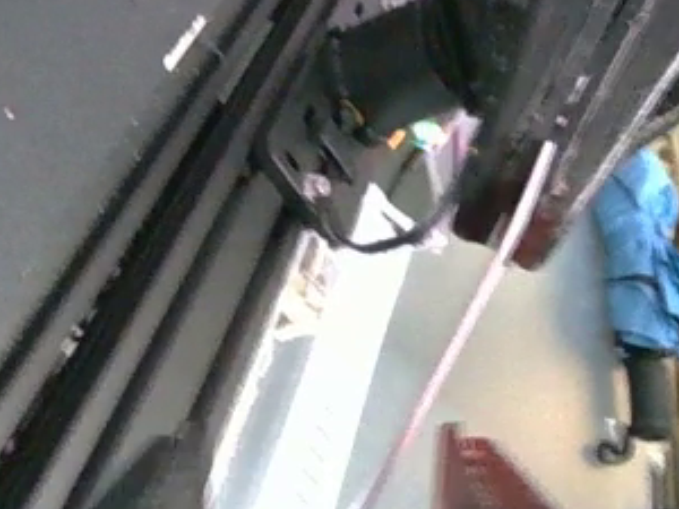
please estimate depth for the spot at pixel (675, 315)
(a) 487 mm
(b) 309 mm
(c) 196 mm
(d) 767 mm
(d) 767 mm
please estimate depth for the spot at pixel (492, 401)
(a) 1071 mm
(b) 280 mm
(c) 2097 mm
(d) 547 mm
(d) 547 mm
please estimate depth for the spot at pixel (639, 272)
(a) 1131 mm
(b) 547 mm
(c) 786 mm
(c) 786 mm
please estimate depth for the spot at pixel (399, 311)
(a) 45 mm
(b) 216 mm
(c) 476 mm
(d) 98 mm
(c) 476 mm
